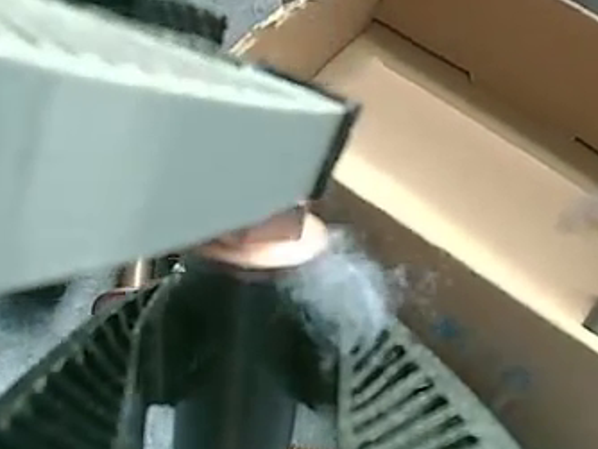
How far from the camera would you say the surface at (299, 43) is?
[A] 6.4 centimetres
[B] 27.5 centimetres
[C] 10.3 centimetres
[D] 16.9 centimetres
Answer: B
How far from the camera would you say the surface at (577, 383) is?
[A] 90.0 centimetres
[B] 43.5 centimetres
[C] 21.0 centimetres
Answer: C
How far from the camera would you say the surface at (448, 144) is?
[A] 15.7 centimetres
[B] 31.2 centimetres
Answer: B
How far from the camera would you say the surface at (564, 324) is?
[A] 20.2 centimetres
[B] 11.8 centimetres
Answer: A
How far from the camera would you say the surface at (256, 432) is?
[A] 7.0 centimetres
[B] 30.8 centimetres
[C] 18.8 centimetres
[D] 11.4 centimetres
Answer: D
